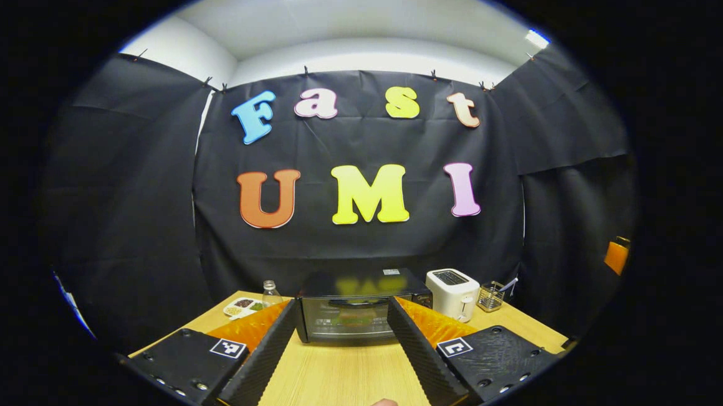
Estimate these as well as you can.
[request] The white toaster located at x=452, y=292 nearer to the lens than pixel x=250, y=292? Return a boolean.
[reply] true
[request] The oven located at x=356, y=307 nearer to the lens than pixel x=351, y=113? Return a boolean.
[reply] true
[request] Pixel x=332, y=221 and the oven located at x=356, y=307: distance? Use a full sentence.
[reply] The distance of pixel x=332, y=221 from the oven located at x=356, y=307 is about 49.9 cm.
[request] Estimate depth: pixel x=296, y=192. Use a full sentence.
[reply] The z-distance from the camera to pixel x=296, y=192 is 84.4 cm.
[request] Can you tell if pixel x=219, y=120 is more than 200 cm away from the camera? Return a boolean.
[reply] false
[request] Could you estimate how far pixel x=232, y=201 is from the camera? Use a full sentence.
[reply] Along the camera's viewing axis, pixel x=232, y=201 is 77.7 cm out.
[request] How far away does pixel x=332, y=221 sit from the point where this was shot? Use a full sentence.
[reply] The depth of pixel x=332, y=221 is 84.0 cm.
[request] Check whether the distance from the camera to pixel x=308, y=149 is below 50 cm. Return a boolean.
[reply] false
